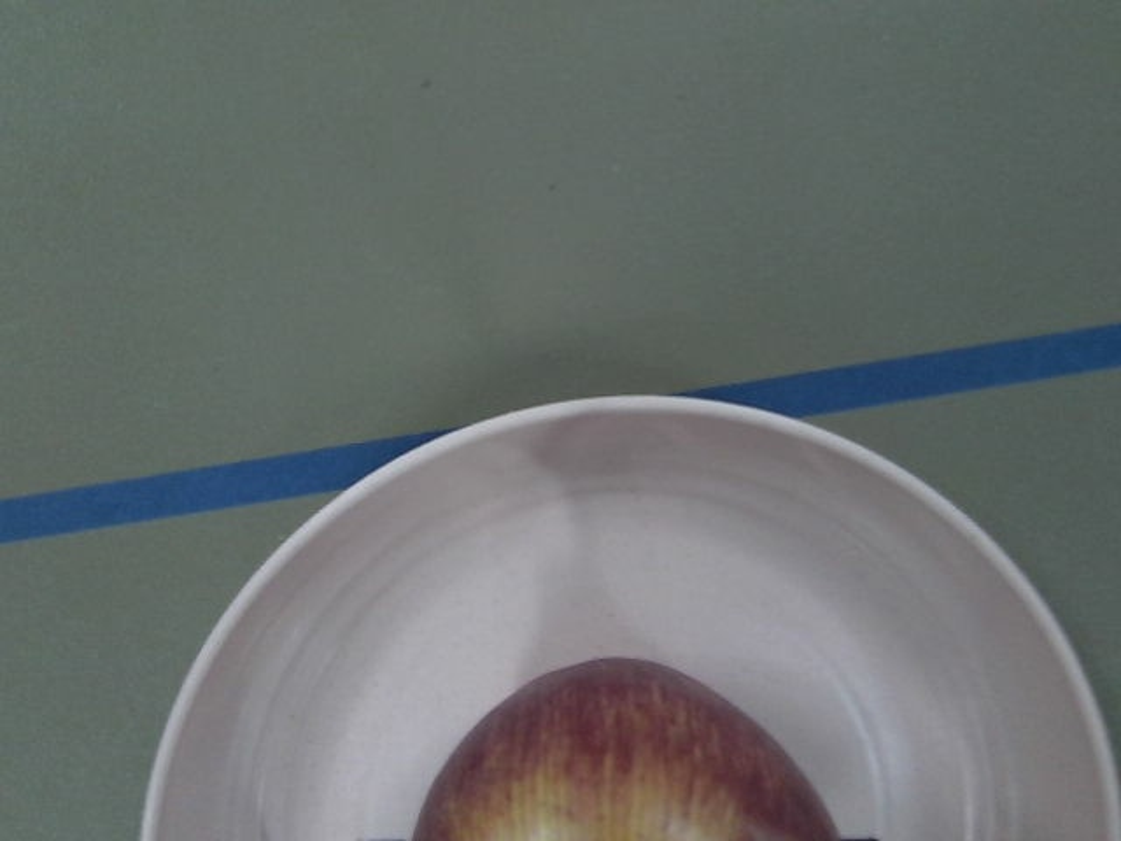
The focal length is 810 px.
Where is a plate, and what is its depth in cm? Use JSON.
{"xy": [729, 544], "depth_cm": 17.9}
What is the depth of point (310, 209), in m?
0.18
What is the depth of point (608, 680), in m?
0.14
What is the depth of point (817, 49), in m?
0.18
